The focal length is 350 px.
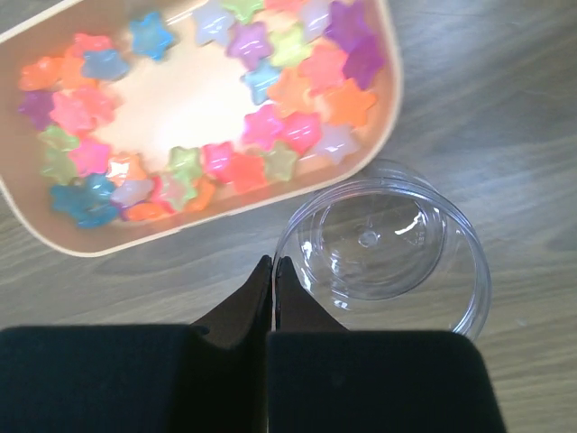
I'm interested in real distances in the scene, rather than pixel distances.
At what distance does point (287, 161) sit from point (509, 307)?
0.144 metres

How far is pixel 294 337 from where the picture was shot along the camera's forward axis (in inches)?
1.29

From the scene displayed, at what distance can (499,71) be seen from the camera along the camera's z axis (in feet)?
0.517

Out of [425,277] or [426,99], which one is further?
[425,277]

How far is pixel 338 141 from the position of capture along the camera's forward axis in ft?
0.562

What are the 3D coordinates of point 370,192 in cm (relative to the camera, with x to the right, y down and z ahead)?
(4.0, -1.4, 17.7)

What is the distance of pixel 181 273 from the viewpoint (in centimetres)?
22.0

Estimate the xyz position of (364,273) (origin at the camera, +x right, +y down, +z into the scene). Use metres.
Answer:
(0.040, 0.029, 0.194)

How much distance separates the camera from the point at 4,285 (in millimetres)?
249

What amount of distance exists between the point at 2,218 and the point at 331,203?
0.711 feet

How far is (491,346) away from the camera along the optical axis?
20.0 cm

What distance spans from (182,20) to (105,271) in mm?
159

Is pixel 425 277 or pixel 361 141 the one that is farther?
pixel 425 277

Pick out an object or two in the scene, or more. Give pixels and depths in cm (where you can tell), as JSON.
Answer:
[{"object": "clear jar", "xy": [473, 271]}, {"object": "clear round cup", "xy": [370, 238]}, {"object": "peach tray", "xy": [82, 250], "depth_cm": 18.2}]

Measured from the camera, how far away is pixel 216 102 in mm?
178

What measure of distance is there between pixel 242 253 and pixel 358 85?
0.365ft

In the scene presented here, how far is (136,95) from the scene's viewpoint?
0.183 m
